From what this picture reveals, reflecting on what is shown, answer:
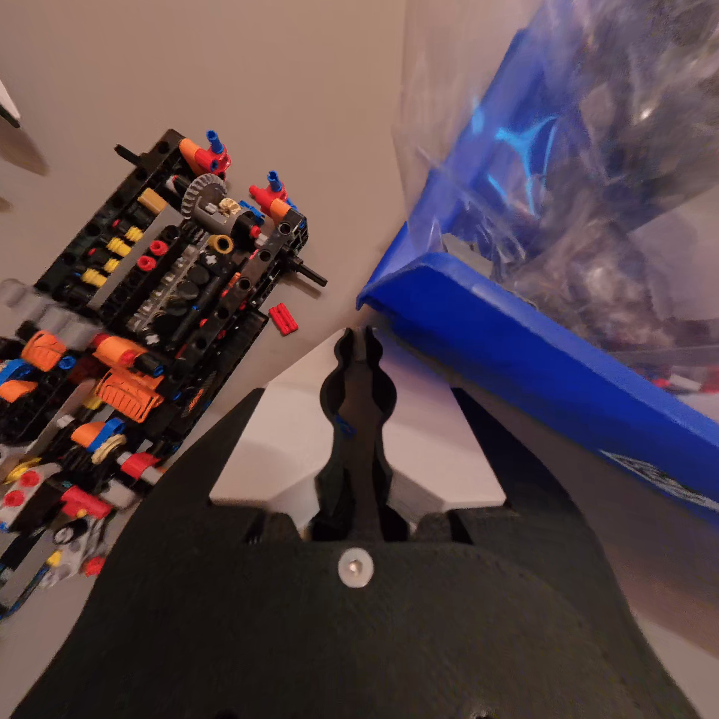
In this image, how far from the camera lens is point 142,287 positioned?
12.2 cm

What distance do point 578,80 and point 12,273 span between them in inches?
10.42

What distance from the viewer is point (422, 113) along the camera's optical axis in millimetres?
145

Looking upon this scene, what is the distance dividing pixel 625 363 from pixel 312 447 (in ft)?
0.350

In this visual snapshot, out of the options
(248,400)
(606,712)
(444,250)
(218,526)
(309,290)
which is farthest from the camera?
(309,290)

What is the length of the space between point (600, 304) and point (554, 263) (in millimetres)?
22

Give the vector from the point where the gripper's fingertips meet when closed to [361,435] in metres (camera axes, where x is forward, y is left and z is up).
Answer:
(0.001, -0.001, -0.053)

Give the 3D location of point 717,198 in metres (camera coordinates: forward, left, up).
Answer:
(0.091, -0.108, 0.049)

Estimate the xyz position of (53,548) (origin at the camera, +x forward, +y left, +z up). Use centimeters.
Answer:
(13.0, 13.2, -8.2)

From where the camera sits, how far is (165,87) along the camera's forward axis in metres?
0.169

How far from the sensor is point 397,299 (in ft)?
0.310

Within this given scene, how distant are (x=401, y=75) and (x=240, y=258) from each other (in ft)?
0.490

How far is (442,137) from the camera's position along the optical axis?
0.475ft

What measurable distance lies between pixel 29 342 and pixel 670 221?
0.807 feet

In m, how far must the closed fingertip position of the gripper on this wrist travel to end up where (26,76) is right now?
0.229

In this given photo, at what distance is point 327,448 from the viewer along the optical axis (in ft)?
0.245

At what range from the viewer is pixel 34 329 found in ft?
0.443

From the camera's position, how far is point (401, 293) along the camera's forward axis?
86 millimetres

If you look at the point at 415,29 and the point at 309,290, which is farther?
the point at 415,29

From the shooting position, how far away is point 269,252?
0.138 m

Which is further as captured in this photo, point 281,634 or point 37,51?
point 37,51

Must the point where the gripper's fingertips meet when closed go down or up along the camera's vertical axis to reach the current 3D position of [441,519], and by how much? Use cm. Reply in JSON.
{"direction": "down", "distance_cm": 4.6}

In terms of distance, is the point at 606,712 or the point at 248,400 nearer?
the point at 606,712

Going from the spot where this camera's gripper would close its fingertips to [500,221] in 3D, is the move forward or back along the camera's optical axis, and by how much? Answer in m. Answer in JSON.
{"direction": "back", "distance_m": 0.033}

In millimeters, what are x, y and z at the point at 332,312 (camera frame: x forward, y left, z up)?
(161, 14, 25)

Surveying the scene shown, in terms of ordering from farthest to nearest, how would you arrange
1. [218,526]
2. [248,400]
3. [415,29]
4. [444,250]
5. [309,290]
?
[415,29] > [309,290] > [444,250] > [248,400] > [218,526]
